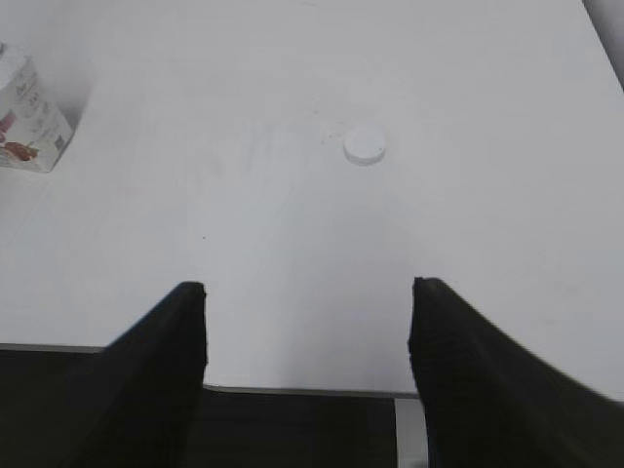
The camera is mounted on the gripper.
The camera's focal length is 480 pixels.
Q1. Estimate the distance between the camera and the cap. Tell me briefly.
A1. The cap sits 45.1 cm from the camera.

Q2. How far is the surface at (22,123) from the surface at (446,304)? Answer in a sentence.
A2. A straight line from the surface at (22,123) to the surface at (446,304) would be 40.6 cm long.

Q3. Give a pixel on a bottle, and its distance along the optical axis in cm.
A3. I don't see the bottle anywhere in the frame.

